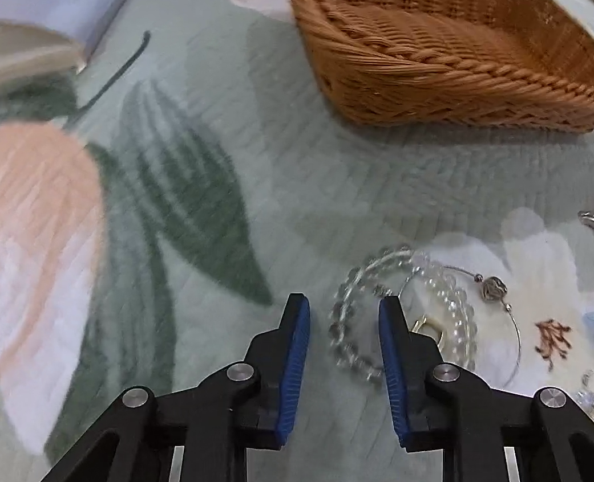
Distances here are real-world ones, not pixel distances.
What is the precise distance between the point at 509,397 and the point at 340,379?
0.063 m

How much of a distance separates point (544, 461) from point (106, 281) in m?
0.144

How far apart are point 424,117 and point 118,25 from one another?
0.218 m

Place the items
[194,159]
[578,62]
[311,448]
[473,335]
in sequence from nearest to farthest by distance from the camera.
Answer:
1. [311,448]
2. [473,335]
3. [194,159]
4. [578,62]

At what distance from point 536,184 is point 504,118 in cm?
4.6

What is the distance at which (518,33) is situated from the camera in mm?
256

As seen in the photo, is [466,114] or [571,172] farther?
[571,172]

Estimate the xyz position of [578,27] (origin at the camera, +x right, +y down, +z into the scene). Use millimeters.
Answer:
(254, -197, 200)

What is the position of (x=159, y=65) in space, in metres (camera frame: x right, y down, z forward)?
(-0.084, -0.100, 0.177)

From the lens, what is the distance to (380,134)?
0.567ft

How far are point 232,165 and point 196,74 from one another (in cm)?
7.1

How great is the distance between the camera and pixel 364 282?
13.4 cm

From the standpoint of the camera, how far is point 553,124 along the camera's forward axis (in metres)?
0.188

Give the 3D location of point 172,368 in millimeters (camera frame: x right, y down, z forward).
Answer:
(-44, 44, 112)

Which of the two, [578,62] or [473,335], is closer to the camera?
[473,335]

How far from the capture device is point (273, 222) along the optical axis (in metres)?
0.141

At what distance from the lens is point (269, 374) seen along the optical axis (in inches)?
3.18

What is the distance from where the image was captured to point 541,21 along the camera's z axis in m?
0.233

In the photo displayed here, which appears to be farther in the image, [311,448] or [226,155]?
[226,155]

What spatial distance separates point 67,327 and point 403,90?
0.162 meters

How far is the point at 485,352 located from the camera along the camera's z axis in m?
0.125

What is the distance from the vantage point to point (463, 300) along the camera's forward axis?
135mm

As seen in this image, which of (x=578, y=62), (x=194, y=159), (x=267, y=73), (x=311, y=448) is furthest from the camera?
(x=578, y=62)
